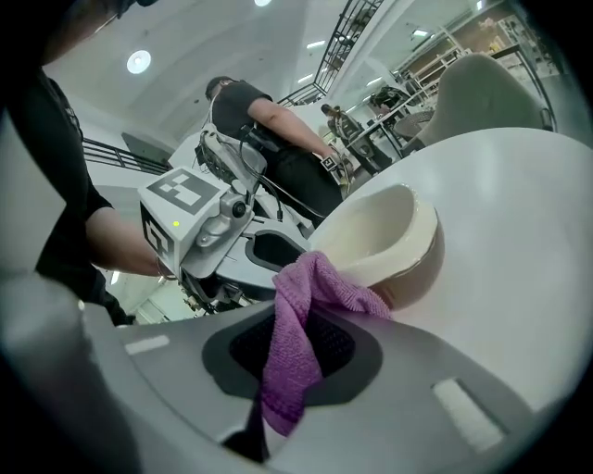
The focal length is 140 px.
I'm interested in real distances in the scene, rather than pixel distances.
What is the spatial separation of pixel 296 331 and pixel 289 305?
17 mm

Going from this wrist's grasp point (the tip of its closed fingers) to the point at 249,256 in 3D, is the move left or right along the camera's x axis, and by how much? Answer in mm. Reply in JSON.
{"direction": "left", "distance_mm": 39}

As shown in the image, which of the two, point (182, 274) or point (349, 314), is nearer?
point (349, 314)

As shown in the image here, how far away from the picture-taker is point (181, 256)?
3.78 inches

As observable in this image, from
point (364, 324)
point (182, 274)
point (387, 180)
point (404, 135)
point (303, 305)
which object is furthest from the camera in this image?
point (404, 135)

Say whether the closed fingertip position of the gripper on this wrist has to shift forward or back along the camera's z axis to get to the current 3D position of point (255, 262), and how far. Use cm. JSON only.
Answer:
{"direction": "forward", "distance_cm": 2.3}

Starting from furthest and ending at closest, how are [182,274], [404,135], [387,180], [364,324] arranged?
[404,135], [387,180], [182,274], [364,324]

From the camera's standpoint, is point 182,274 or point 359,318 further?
point 182,274

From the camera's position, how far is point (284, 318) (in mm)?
76

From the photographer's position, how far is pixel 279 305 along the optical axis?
0.277 ft

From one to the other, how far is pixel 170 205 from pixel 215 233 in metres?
0.048

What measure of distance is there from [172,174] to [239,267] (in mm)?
121

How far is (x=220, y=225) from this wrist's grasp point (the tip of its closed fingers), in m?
0.093

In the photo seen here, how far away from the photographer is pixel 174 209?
0.094 metres

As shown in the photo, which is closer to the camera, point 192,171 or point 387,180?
point 192,171

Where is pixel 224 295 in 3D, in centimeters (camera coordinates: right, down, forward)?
(-7.5, 6.8, 13.1)

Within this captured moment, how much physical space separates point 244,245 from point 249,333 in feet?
0.303

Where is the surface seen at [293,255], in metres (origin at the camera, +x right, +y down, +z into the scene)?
(-0.004, 0.029, 0.169)

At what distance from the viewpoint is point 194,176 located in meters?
0.127

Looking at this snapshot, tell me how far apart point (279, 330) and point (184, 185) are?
149 millimetres

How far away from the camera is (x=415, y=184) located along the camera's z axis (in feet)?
0.571

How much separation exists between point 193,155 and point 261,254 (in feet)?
13.219

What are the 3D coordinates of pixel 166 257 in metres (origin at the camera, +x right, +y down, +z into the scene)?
(-0.126, 0.025, 0.106)

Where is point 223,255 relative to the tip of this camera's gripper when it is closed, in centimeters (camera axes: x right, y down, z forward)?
(-6.1, -3.0, 1.5)

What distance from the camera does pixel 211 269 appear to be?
10.8cm

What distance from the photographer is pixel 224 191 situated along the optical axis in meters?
0.140

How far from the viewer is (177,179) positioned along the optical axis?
113mm
